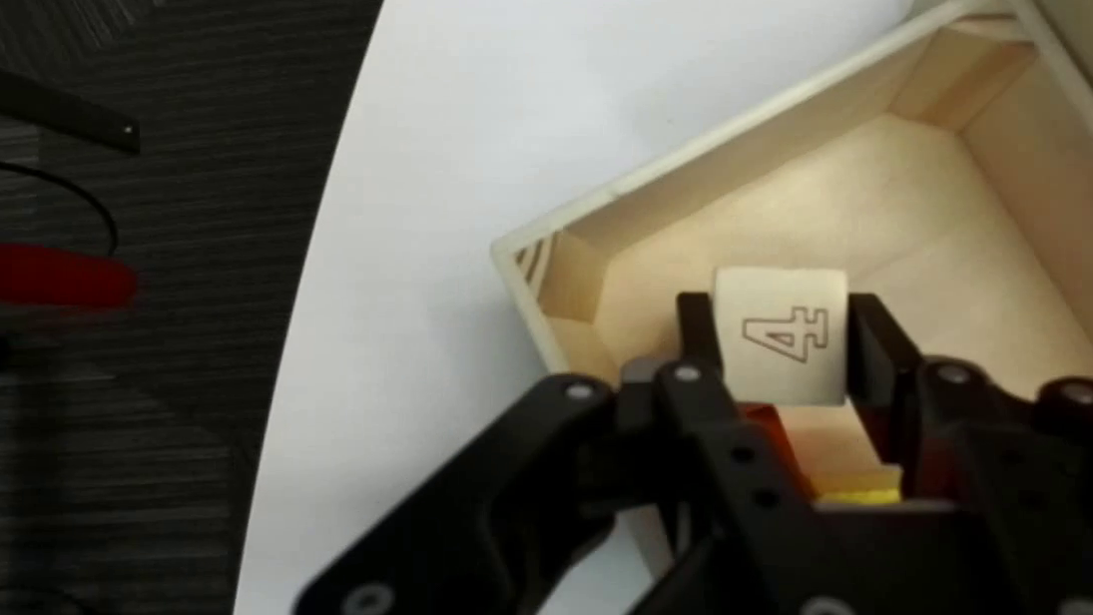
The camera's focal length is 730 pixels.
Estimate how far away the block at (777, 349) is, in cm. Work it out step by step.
Real span ~ 3.0 cm
Edge pixels: (776, 404), (779, 267)
Span in the image = sqrt((779 - 776)**2 + (404 - 267)**2) = 137 px
Distance = focal length * real span / span in the image = 730 * 3.0 / 137 = 16.0 cm
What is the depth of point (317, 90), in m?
1.07
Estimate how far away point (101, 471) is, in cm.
104.0
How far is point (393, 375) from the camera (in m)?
0.23
